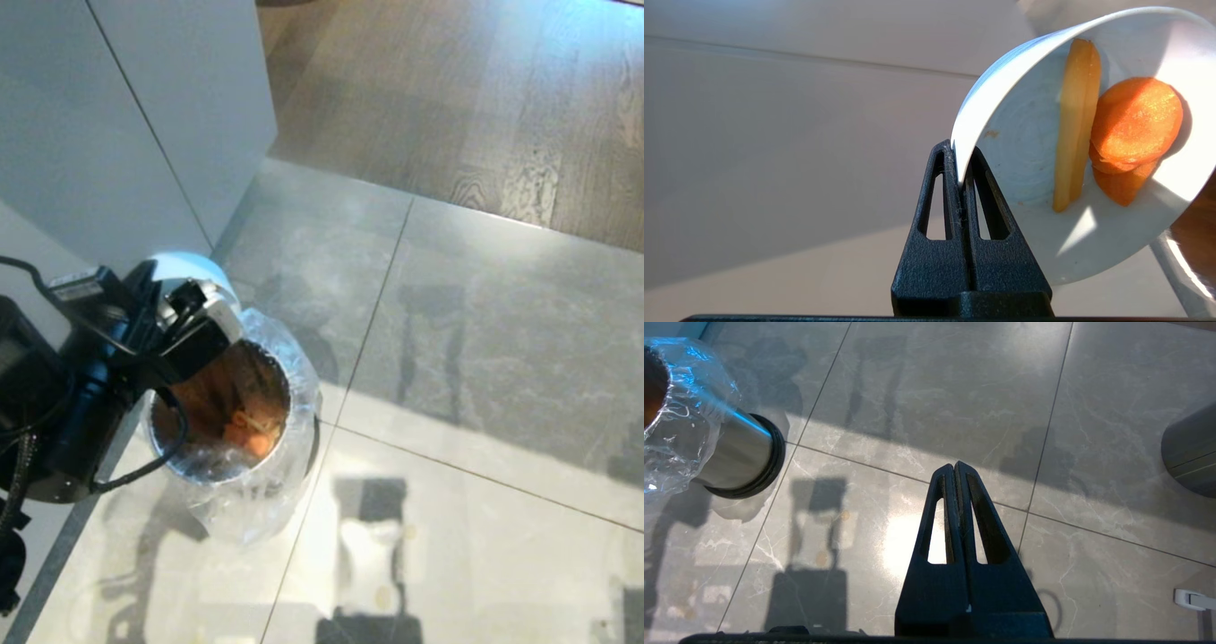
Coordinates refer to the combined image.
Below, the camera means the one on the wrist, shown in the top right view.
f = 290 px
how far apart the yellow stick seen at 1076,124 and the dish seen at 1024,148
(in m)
0.033 m

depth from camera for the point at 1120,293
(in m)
0.378 m

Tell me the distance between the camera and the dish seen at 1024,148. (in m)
0.161 m

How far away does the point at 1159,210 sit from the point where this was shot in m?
0.153 m

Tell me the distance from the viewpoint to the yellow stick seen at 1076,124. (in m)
0.133 m

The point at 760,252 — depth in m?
0.228 m

